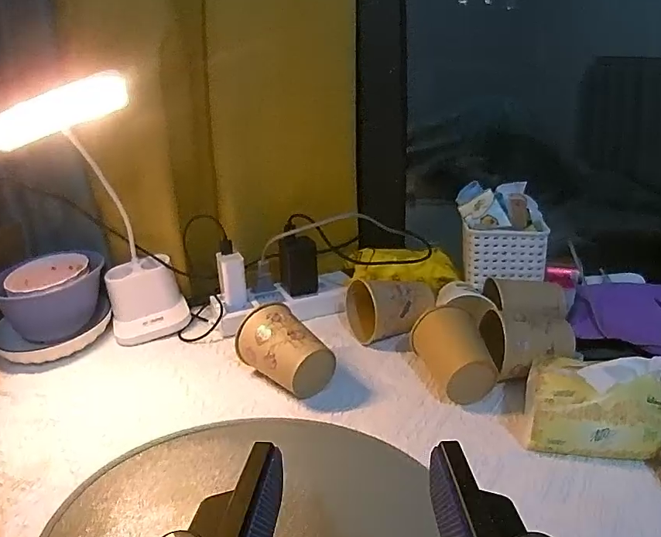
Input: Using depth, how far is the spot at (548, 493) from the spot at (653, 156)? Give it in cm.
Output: Between the spot at (548, 493) and the spot at (653, 156), the distance is 78.1 cm.
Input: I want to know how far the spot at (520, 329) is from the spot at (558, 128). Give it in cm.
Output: The 3D distance between the spot at (520, 329) and the spot at (558, 128) comes to 46.3 cm.
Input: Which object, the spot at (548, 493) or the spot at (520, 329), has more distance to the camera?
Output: Between the spot at (548, 493) and the spot at (520, 329), the one lying at greater depth is the spot at (520, 329).
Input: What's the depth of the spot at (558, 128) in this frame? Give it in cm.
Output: Measured from the camera, the spot at (558, 128) is 71.2 cm away.
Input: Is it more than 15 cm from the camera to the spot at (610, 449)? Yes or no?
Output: yes
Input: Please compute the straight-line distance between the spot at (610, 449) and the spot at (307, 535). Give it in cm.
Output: From the spot at (610, 449) to the spot at (307, 535) it is 24.6 cm.
